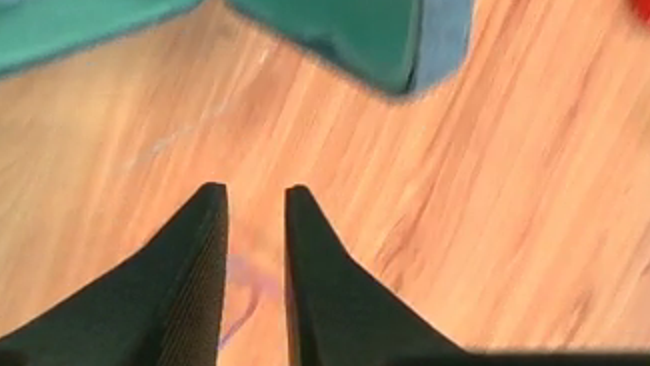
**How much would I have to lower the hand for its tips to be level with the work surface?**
83 millimetres

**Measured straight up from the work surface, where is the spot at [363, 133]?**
0 millimetres

